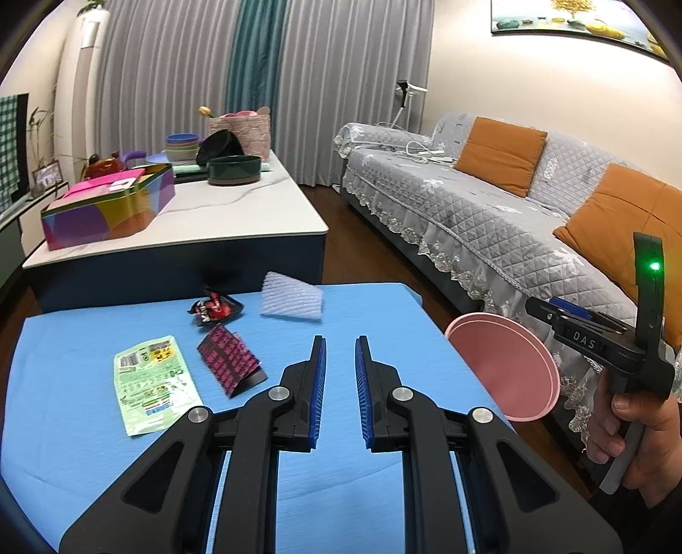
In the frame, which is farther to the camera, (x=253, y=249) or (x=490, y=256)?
(x=490, y=256)

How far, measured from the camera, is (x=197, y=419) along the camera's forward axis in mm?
61

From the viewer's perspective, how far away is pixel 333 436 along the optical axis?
8.80 inches

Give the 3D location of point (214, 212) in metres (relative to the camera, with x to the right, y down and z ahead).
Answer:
(-0.220, -0.114, 0.407)

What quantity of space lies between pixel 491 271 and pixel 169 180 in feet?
2.764

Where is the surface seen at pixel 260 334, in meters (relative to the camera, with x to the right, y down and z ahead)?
(-0.106, 0.073, 0.326)

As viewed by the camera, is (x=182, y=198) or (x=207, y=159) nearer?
(x=182, y=198)

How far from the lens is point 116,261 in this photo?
0.280 metres

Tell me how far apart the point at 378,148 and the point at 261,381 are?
1698mm

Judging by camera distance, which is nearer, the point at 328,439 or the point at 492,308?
the point at 328,439

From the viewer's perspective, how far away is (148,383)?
215mm

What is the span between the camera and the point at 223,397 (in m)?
0.239

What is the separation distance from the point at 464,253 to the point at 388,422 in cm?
80.0

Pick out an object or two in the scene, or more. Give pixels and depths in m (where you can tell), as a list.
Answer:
- white-topped counter [221,213]: 0.400 m
- white foam net [292,295]
- green wrapper [155,384]: 0.217 m
- pink-and-black wrapper [229,364]: 0.258 m
- blue-covered table [106,426]
- red-black crumpled wrapper [215,308]: 0.322 m

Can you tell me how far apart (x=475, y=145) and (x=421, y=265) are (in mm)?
870

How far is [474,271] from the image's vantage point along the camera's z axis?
0.731 meters

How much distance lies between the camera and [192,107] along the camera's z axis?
145.3 centimetres

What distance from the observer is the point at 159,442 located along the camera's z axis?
49 millimetres
